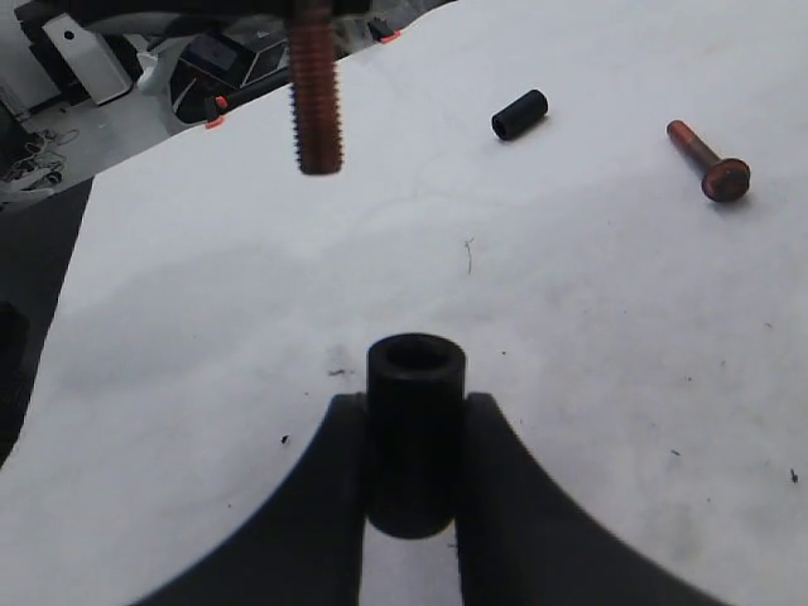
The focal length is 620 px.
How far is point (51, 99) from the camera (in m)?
3.404
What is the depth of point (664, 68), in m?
0.394
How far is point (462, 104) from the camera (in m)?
0.452
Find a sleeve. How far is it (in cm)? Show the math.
Pixel: (415, 404)
Edge pixels: (415, 333), (415, 538)
Size in the image = 538 − 333 = 205 px
Physical size ≈ 3.6 cm
Depth = focal length × physical size / size in the image = 620 × 3.6 / 205 = 10.9 cm
